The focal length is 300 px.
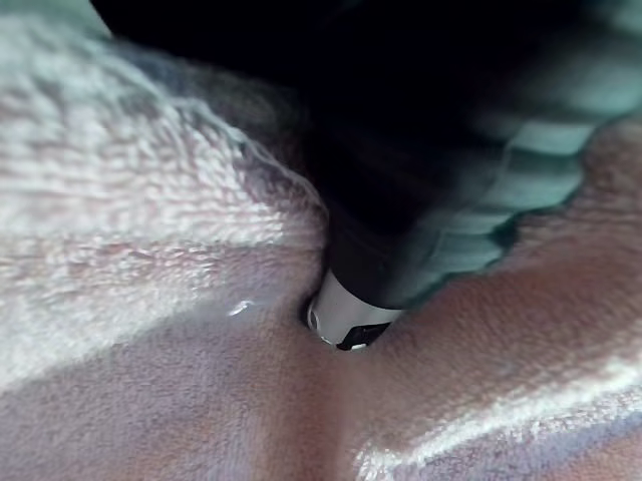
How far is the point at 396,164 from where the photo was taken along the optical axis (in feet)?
0.199

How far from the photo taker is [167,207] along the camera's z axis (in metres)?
0.080

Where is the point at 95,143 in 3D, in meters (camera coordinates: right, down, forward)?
(-0.050, -0.022, 0.065)

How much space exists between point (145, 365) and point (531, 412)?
0.114 meters

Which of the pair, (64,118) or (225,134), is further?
(225,134)

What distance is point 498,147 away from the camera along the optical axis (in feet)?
0.194

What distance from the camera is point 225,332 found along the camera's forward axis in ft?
0.295

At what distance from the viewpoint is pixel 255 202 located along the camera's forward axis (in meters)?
0.084

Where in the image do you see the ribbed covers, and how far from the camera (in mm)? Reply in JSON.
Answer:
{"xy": [432, 219], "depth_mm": 70}

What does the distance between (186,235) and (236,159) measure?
26 mm

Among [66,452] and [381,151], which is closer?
[381,151]

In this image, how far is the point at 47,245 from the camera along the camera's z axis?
0.269ft

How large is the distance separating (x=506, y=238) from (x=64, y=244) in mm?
124

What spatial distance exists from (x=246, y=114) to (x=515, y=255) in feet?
0.287

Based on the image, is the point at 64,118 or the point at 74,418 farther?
the point at 74,418

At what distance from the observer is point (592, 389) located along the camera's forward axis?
0.303ft

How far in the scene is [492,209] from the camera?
0.243 ft

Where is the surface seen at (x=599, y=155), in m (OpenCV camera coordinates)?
(0.061, -0.021, 0.069)
